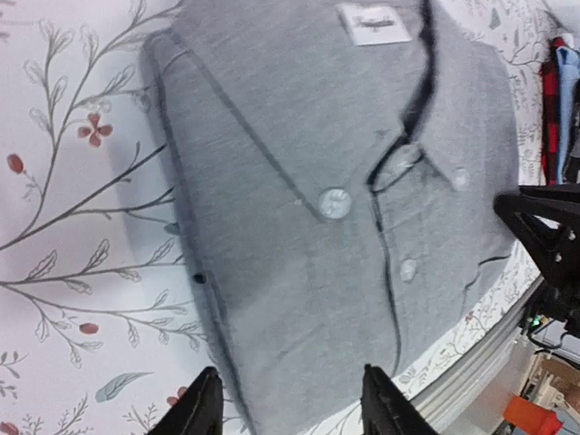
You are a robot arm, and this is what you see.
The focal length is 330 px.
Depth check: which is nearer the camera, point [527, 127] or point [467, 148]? Point [467, 148].
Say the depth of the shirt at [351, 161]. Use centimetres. About 13.4 centimetres.
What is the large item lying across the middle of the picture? A folded grey shirt
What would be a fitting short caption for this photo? Robot gripper above folded laundry
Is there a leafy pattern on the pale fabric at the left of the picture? Yes, it is printed with leafy sprigs.
